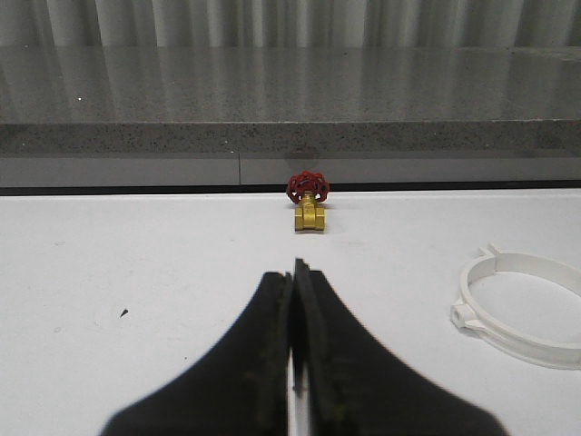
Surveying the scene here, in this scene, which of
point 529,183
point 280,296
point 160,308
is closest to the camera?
point 280,296

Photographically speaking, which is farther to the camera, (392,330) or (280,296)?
(392,330)

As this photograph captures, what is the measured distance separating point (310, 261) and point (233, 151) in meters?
0.19

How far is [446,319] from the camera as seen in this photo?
37.2cm

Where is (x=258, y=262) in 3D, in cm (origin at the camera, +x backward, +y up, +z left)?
(-44.4, -6.5, 3.3)

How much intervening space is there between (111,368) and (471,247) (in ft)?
1.17

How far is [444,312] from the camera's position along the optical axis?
380 mm

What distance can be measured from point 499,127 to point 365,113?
16.1cm

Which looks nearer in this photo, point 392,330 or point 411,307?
point 392,330

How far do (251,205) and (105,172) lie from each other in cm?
19.6

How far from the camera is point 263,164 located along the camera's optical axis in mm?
577

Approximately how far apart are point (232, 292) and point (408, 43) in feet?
2.79

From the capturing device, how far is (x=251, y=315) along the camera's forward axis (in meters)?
0.10

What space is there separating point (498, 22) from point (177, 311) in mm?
1017

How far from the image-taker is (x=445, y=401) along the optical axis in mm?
64

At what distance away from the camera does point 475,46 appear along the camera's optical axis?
106.0 centimetres

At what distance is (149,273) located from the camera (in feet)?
1.41

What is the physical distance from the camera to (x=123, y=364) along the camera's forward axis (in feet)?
1.08

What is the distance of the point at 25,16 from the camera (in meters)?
1.04

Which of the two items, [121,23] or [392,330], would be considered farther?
[121,23]

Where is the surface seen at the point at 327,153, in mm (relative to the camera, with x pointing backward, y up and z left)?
(-569, 57, -46)

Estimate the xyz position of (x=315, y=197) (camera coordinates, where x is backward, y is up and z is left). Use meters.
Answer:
(-0.538, 0.000, -0.029)

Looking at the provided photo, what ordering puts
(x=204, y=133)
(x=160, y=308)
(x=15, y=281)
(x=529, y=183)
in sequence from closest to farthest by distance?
(x=160, y=308)
(x=15, y=281)
(x=204, y=133)
(x=529, y=183)
